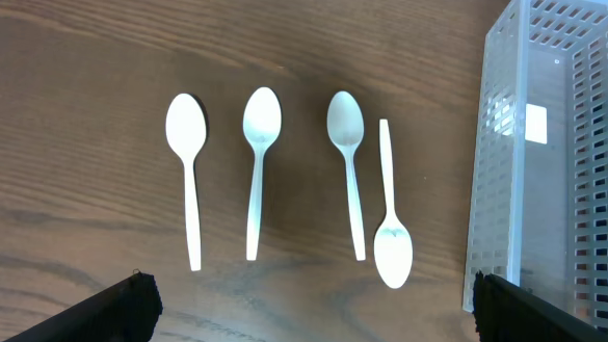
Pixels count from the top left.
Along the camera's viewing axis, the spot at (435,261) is 320 mm out.
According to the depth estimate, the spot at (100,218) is 310 mm from the camera.
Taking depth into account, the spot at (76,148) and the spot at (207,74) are 144 mm apart.
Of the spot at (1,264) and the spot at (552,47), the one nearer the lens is the spot at (1,264).
